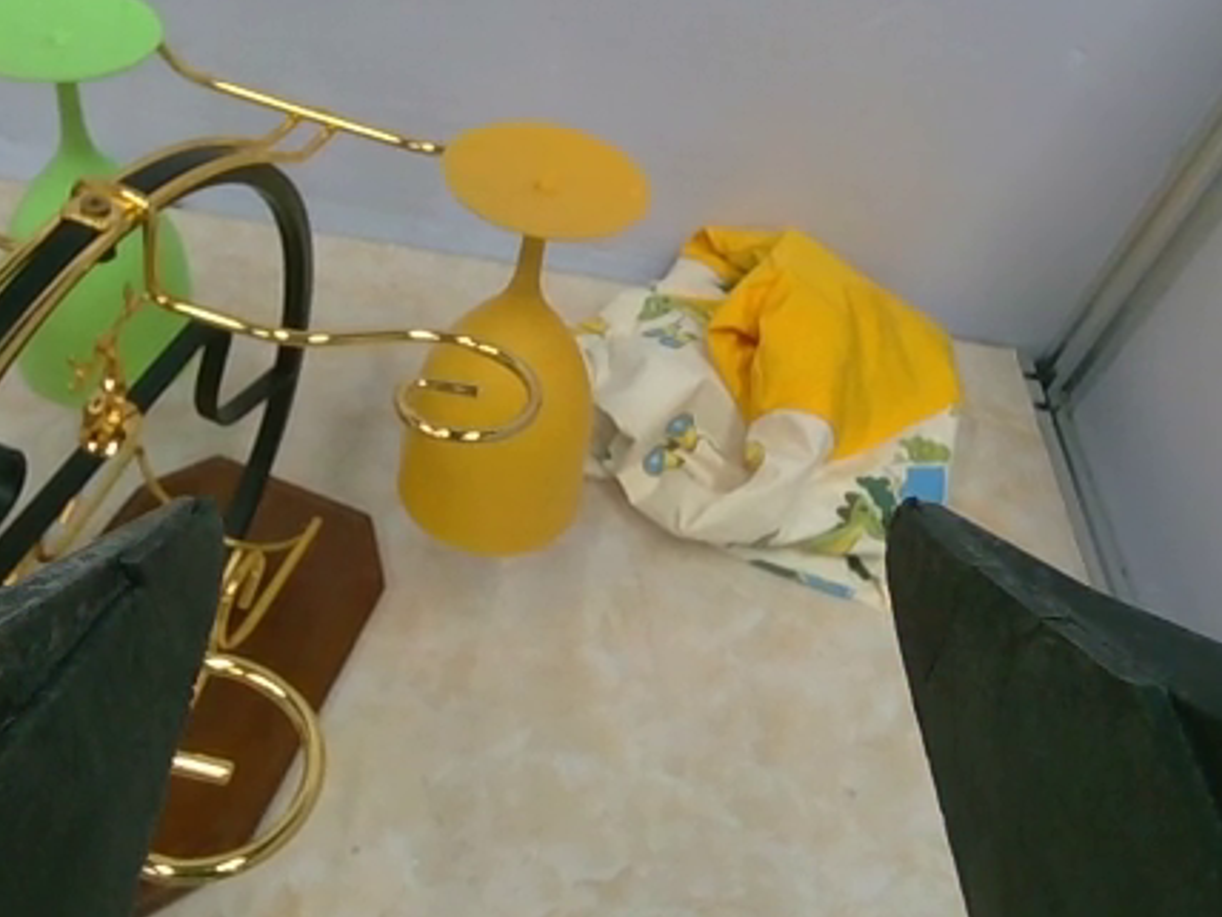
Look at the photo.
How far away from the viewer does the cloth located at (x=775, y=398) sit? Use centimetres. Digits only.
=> 59.7
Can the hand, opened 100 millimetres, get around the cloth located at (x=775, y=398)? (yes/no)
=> No
